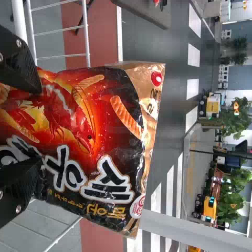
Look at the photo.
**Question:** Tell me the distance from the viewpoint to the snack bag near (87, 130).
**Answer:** Estimated at 0.161 metres.

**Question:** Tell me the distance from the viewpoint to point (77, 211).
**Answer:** Estimated at 0.177 metres.

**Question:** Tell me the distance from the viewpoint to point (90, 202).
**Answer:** Estimated at 0.173 metres.

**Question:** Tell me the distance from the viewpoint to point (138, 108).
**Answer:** Estimated at 0.173 metres.

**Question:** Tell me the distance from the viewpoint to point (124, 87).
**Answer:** Estimated at 0.168 metres.

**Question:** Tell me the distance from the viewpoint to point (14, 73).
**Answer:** Estimated at 0.133 metres.

